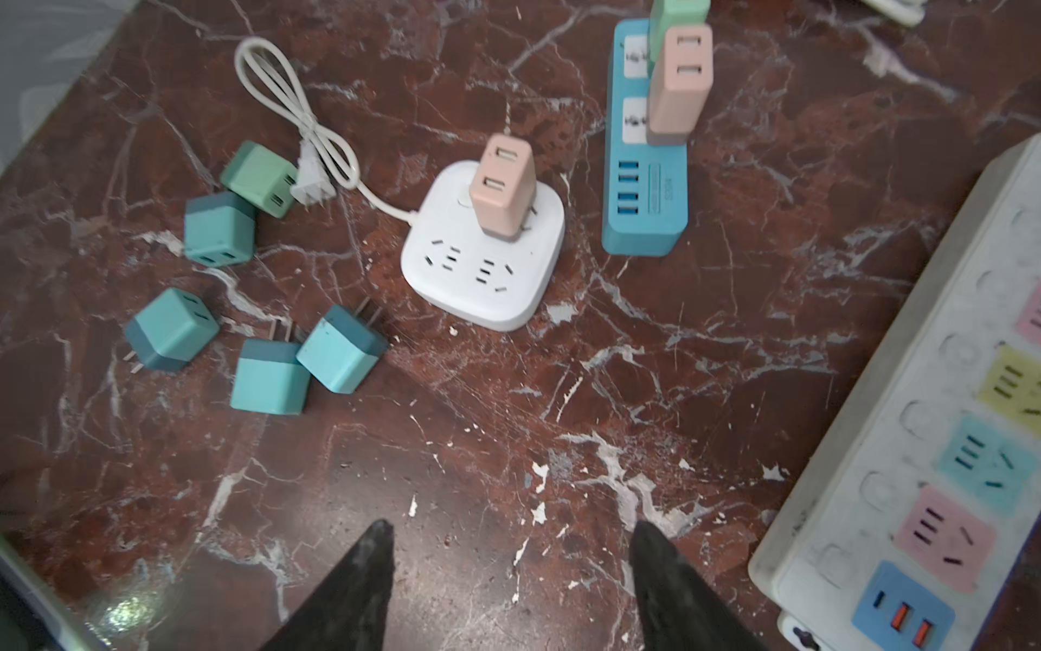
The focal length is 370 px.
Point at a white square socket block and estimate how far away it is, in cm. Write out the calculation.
Location: (482, 276)
Edge pixels: (416, 216), (551, 270)
Size in pixels = √((551 - 416)² + (270 - 216)²) = 145 px
Physical size ≈ 10.1 cm
Distance from the camera = focal length · physical size / size in pixels = 370 · 10.1 / 145 = 25.8 cm
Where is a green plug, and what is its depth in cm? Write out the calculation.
Location: (258, 174)
Edge pixels: (248, 201), (278, 156)
Size in pixels = √((278 - 248)² + (201 - 156)²) = 54 px
Physical size ≈ 4.1 cm
Distance from the camera = focal length · physical size / size in pixels = 370 · 4.1 / 54 = 28.1 cm
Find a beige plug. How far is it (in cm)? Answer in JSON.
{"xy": [504, 179], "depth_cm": 20.3}
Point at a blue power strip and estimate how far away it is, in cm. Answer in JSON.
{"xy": [645, 174], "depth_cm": 24.1}
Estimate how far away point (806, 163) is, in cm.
26.1
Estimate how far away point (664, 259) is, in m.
0.259
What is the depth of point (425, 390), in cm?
26.0
